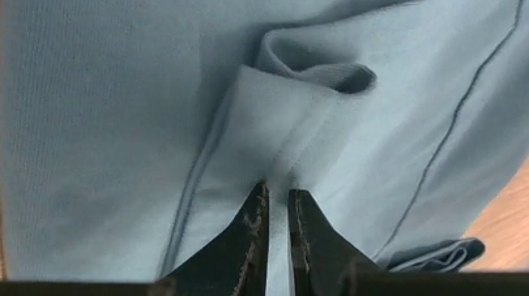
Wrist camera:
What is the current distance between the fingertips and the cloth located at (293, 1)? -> 5.5 centimeters
